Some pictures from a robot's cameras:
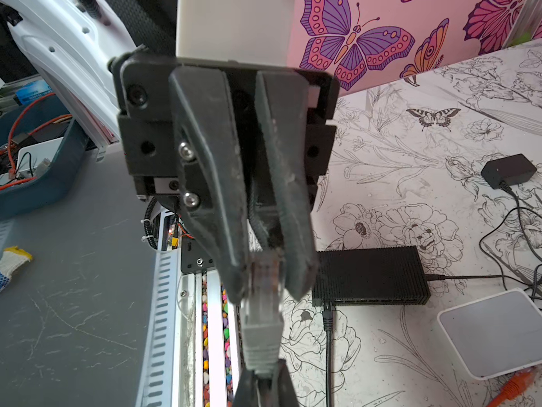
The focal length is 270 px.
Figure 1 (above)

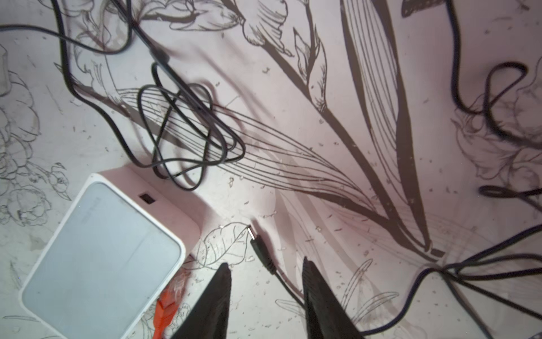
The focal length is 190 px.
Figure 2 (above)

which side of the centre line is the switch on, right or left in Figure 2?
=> left
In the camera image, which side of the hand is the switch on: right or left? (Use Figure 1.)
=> right
